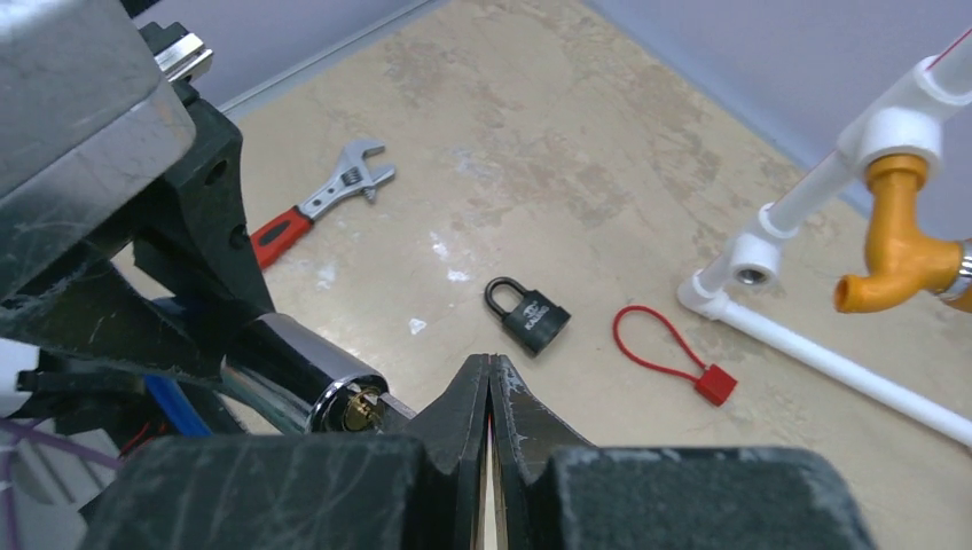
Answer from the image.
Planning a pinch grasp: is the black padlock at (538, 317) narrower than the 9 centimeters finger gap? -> Yep.
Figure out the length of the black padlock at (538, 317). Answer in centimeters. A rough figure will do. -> 9
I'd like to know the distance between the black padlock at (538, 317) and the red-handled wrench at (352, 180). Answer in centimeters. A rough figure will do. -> 26
